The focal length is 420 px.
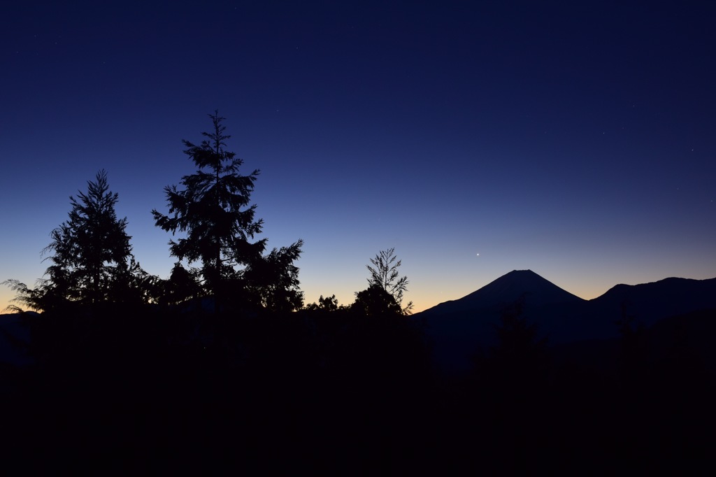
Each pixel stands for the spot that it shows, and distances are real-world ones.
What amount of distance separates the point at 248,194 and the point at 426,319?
10.2 m

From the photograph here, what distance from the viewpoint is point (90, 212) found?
73.6 feet

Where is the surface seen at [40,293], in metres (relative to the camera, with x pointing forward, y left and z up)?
(18.73, 14.29, -2.47)

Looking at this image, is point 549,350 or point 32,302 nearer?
point 32,302

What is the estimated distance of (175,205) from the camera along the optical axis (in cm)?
1888

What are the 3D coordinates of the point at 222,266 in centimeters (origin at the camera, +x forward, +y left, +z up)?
(1930, 628, -131)

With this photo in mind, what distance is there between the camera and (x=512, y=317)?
2017cm

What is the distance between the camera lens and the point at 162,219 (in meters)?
18.9

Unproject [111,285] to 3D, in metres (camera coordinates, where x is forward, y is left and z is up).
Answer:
(9.81, 5.82, -1.10)

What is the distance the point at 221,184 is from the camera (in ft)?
64.4

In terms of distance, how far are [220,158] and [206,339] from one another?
8.43 meters

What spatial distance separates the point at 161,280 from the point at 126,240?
6.21m

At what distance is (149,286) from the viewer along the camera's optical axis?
17.0 metres

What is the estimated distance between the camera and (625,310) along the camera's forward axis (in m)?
23.1

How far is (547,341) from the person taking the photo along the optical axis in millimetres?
22062

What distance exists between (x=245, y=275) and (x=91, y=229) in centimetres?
953

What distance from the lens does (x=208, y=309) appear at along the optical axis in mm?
19266

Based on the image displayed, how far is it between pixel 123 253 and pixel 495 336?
19.5 metres

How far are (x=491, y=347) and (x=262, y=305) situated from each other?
1090cm
